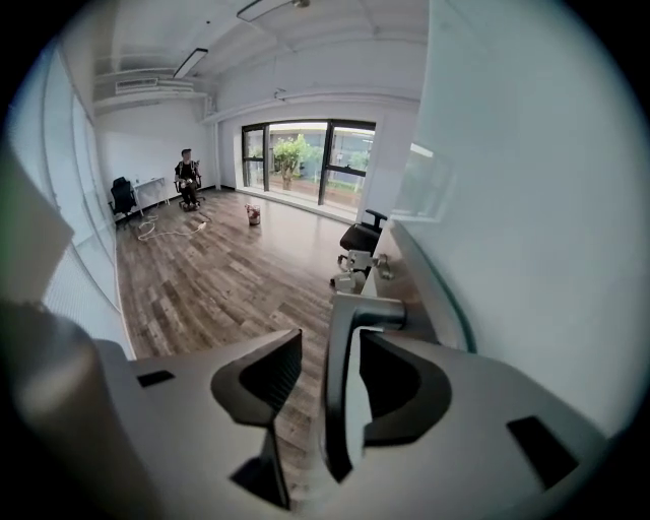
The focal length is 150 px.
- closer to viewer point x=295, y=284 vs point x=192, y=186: point x=295, y=284
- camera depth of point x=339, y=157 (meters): 2.72
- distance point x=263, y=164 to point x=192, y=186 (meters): 1.87
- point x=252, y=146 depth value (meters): 3.43
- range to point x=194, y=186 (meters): 2.60
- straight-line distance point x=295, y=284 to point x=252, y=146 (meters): 4.22
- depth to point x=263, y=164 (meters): 3.54
